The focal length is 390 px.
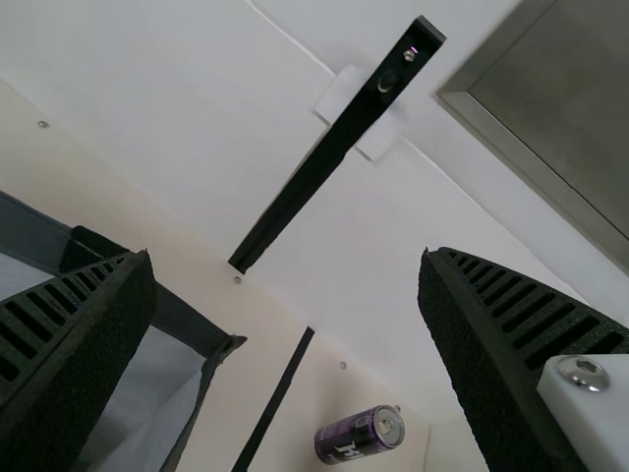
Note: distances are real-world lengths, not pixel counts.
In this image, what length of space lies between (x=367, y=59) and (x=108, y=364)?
59.6 cm

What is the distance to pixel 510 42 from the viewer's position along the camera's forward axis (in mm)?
505

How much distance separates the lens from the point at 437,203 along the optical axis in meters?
0.506

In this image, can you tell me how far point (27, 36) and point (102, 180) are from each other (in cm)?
23.9

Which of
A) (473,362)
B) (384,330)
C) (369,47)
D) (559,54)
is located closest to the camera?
(473,362)

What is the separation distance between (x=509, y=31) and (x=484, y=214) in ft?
0.799

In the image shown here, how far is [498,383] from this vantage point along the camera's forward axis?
0.224 ft

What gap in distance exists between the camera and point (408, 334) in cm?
65.9

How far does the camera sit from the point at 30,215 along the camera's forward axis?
19.9 cm

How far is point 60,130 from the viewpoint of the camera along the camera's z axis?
0.681 m

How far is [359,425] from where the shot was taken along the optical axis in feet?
1.778

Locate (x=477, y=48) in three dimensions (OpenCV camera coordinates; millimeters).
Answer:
(224, -258, 529)

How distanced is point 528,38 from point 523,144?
0.468ft

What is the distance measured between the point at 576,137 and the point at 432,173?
0.229m

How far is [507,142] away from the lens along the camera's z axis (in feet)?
1.881

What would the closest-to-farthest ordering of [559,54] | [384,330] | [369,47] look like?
[559,54], [369,47], [384,330]

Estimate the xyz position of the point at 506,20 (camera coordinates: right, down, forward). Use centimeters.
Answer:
(24.9, -28.0, 49.6)

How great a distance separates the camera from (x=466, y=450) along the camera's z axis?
656 mm

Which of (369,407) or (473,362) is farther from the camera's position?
(369,407)

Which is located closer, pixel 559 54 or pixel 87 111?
pixel 559 54

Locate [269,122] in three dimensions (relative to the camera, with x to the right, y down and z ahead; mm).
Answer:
(-62, -155, 529)

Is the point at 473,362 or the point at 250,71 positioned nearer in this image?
the point at 473,362

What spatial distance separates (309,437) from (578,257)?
53.2 cm
